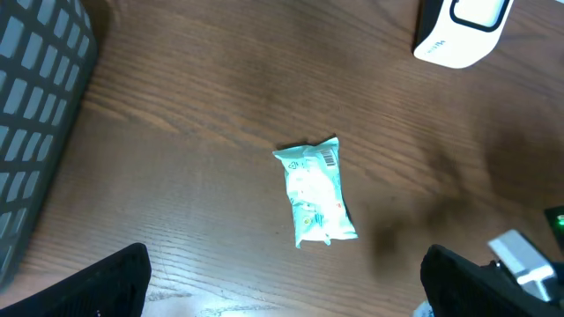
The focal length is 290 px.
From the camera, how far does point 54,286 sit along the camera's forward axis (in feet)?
0.215

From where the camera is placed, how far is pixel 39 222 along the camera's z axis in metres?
0.312

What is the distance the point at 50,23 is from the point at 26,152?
0.112m

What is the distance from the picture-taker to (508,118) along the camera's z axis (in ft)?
1.395

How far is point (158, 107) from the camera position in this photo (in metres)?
0.340

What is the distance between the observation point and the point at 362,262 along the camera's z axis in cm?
37.4

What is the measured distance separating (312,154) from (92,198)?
25.8cm

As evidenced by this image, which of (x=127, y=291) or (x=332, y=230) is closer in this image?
(x=127, y=291)

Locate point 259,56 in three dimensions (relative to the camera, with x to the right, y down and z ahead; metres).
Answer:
(-0.032, -0.131, 0.364)

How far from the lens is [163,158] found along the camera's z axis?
0.338 metres

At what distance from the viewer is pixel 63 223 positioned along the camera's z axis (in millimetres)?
316

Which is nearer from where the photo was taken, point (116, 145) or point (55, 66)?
point (55, 66)

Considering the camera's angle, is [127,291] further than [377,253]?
No

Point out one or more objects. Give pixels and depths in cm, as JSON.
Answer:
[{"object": "green packet", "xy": [316, 194], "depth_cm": 33.3}]

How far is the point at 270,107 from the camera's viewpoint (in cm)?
36.3

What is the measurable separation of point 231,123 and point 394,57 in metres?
0.243

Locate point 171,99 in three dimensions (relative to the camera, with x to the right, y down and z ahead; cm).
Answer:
(-13.6, -7.1, 34.3)

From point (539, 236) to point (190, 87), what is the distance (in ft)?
1.778
